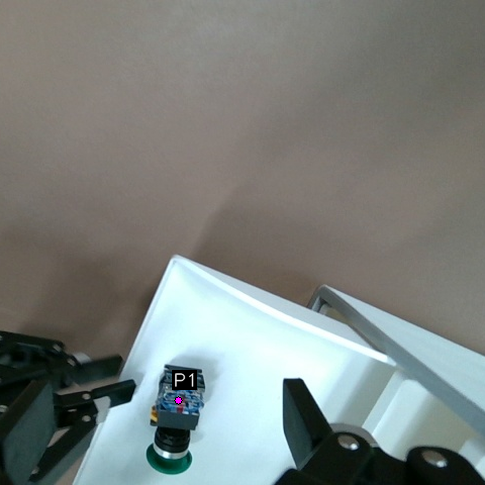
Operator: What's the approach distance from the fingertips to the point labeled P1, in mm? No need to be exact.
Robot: The forward distance from the fingertips along the gripper's axis to the point labeled P1 is 126 millimeters.
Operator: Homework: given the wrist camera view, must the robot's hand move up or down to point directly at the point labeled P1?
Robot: To point straight at the point labeled P1, the robot's hand shifts in its camera picture down.
